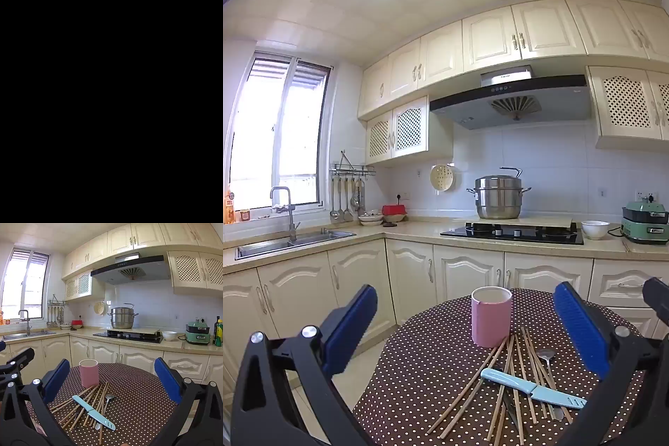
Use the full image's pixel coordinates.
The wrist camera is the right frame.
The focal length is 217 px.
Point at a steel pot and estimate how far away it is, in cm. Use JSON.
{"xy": [498, 197], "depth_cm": 116.6}
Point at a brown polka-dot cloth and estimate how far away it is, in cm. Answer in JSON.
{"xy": [435, 362], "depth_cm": 34.3}
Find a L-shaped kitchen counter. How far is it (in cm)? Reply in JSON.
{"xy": [407, 231], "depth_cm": 133.7}
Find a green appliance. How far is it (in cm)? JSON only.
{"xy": [646, 223], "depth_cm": 72.2}
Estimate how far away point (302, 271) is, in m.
0.843
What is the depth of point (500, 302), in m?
0.374
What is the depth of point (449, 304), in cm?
58.0
